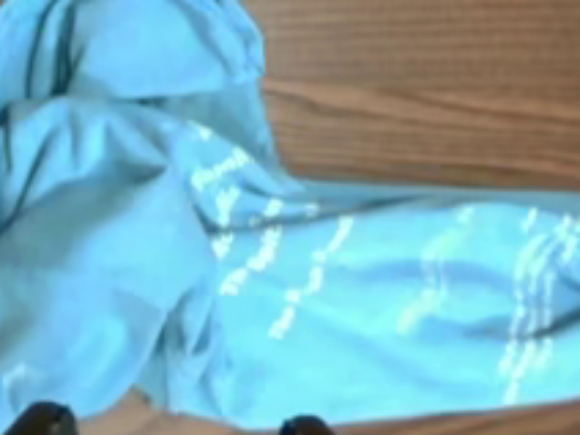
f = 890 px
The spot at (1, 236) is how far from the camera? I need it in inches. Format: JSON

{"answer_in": 14.8}

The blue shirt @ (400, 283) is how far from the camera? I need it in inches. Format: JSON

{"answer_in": 18.3}

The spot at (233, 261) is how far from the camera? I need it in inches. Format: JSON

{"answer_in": 16.3}

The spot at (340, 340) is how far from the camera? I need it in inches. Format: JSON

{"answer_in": 17.9}

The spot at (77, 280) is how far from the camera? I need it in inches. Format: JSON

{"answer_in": 14.3}

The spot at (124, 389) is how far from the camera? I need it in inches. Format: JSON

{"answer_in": 15.9}

